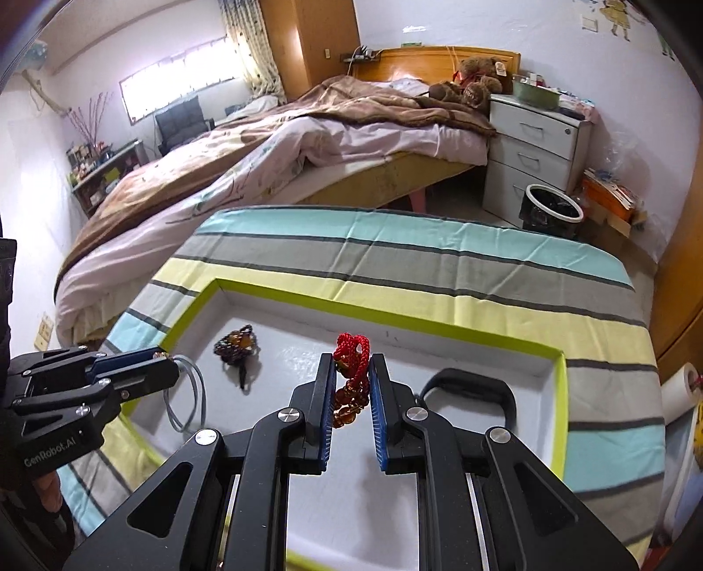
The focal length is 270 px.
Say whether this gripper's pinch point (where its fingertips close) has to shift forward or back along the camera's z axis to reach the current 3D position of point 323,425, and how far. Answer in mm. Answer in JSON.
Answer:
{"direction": "back", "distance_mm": 53}

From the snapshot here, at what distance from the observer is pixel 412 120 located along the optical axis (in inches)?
31.88

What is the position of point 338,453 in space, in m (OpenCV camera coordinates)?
(-0.006, 0.093, 0.140)

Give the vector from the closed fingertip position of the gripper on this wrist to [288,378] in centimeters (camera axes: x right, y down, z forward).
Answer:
(-4.3, 2.2, 5.0)

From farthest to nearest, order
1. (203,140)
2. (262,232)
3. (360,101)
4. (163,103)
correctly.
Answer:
1. (163,103)
2. (203,140)
3. (360,101)
4. (262,232)

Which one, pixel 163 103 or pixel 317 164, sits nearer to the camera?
pixel 317 164

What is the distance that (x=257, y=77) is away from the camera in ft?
6.154

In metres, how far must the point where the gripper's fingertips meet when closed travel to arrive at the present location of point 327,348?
0.065

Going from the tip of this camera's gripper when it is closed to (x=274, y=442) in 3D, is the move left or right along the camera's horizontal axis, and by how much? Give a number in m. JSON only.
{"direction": "left", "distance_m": 0.022}

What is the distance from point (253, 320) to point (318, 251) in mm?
97

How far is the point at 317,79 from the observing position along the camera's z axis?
5.470 feet

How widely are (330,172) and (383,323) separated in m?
0.657

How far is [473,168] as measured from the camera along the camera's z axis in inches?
42.76

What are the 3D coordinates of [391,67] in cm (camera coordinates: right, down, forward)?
(30.5, -164.9, 143.0)

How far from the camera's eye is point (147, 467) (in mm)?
133

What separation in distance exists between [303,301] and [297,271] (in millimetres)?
71

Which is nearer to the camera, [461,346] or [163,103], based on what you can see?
[461,346]

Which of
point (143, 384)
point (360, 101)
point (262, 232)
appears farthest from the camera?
point (360, 101)

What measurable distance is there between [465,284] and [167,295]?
1.025 feet

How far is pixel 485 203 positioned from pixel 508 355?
1220mm

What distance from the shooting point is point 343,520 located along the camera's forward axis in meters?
0.111

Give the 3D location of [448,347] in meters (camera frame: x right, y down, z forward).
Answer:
(0.064, 0.034, 0.163)

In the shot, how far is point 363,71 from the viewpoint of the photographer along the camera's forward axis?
63.77 inches

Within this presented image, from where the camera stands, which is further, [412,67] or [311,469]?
[412,67]

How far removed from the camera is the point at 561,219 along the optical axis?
2.144 feet

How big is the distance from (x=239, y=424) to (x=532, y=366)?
19.8cm

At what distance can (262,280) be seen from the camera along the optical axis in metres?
0.256
